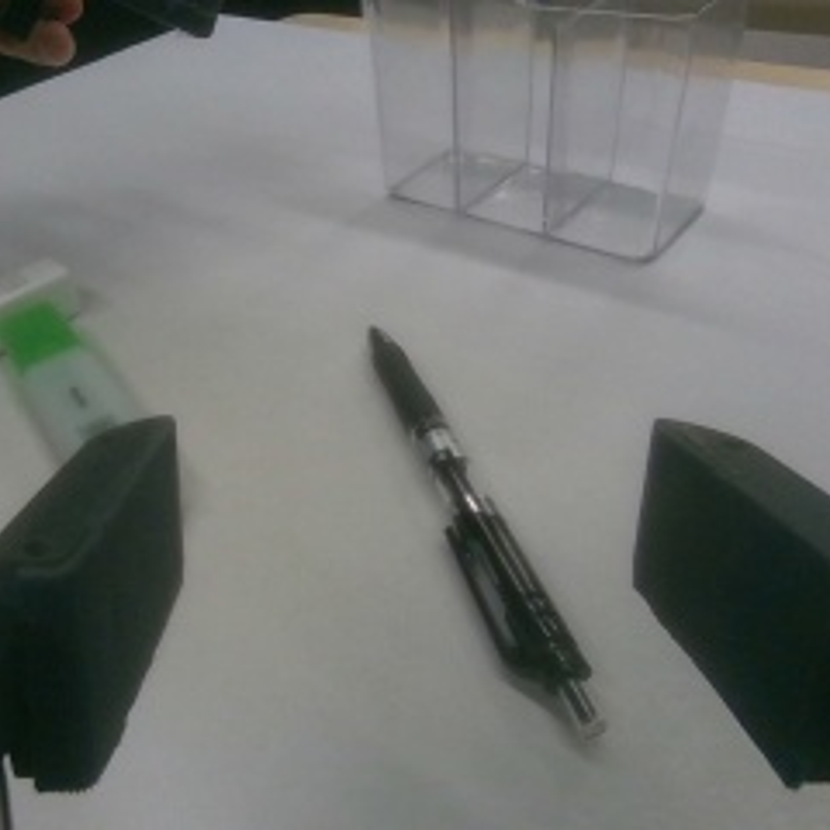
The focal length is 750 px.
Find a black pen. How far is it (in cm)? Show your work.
Position in the image: (478, 530)
Opposite edges: (453, 550), (504, 521)
Span in the image = sqrt((504 - 453)^2 + (550 - 521)^2) = 59 px
Real span ≈ 1.4 cm
Distance from the camera = focal length * real span / span in the image = 750 * 1.4 / 59 = 17.8 cm
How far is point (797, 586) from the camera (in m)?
0.07
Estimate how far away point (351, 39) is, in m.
0.54
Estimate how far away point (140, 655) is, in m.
0.08
